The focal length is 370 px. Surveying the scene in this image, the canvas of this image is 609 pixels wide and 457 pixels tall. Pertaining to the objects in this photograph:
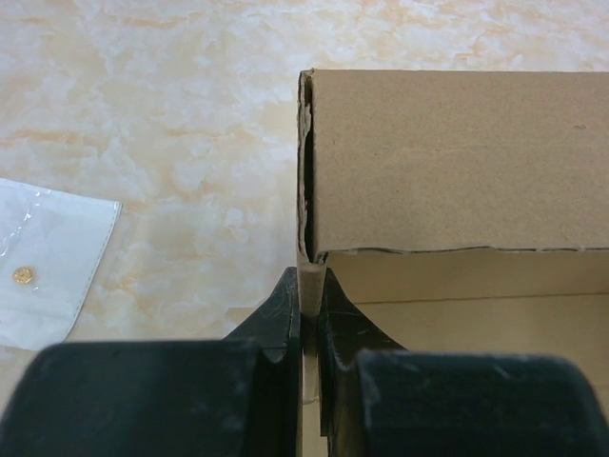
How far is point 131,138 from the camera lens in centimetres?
29.8

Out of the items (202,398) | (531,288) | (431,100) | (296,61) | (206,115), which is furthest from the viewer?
(296,61)

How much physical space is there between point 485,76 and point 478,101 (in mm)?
11

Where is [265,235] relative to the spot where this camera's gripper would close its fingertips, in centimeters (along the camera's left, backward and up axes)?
(3.4, -12.8, 1.4)

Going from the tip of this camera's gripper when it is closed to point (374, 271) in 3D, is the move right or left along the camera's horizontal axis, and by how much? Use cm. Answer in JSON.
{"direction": "right", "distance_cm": 3.4}

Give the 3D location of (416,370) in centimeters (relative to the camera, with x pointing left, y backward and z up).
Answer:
(-0.9, -3.2, -1.2)

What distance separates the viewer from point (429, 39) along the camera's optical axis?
15.38 inches

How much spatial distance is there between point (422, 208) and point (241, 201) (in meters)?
0.221

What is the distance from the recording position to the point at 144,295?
0.818ft

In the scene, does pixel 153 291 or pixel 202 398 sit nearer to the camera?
pixel 202 398

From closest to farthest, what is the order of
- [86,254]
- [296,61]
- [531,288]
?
[531,288]
[86,254]
[296,61]

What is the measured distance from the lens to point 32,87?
12.09 inches

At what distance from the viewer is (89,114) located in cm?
30.3

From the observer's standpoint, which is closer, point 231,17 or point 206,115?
point 206,115

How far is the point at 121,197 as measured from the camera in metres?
0.276

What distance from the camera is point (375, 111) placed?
94 millimetres

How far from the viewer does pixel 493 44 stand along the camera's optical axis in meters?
0.400

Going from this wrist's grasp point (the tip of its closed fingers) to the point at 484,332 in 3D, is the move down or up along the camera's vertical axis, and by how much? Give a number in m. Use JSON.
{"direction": "down", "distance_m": 0.051}

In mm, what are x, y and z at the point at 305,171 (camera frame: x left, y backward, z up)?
(1, -88, 14)

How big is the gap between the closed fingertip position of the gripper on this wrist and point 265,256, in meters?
0.126

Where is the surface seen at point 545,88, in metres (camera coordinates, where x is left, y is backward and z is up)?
(-0.064, -0.099, 0.038)

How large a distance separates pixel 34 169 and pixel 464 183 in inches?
12.26

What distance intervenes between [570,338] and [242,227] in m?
0.241

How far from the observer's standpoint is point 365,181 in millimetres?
83

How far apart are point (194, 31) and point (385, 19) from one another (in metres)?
0.200

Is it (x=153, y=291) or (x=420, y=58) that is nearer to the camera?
(x=153, y=291)

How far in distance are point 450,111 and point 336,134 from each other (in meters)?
0.030
